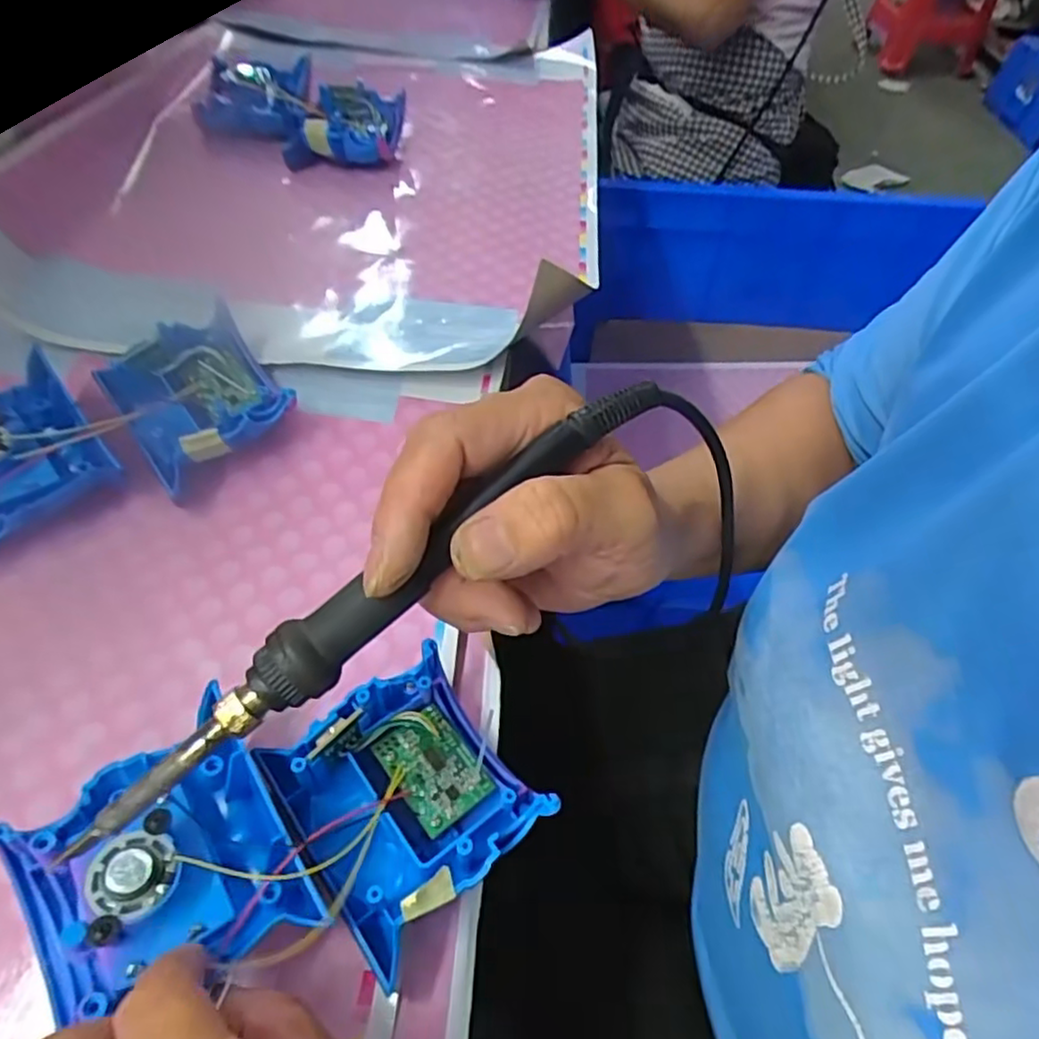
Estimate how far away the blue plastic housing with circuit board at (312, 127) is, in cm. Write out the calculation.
Endpoints: (210, 76), (398, 147)
Real size ≈ 16.8 cm
Size in pixels = √((398 − 210)² + (147 − 76)²) = 201 px
Focal length ≈ 670 px
Depth = focal length × real size / size in pixels = 670 × 16.8 / 201 = 56.0 cm
